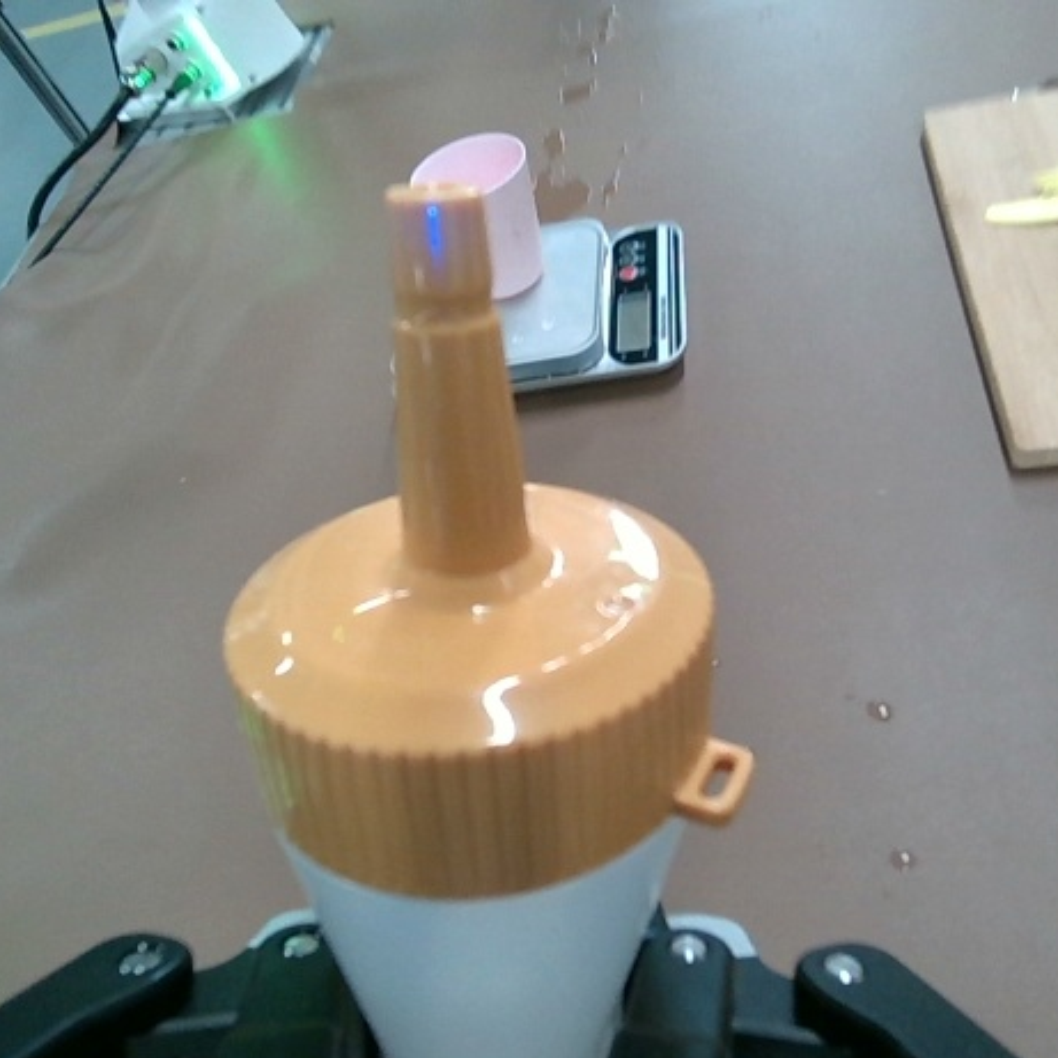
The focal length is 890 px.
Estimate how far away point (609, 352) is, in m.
0.58
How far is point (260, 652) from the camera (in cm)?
8.6
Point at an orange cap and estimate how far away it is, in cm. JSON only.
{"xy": [469, 666], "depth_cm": 8.2}
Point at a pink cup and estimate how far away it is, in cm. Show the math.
Position in the image: (489, 161)
Edges: (453, 143), (540, 264)
Span in the image = √((540 - 453)² + (264 - 143)²) = 149 px
True span ≈ 9.4 cm
Distance from the camera = focal length × true span / span in the image = 890 × 9.4 / 149 = 56.1 cm
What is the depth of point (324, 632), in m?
0.09
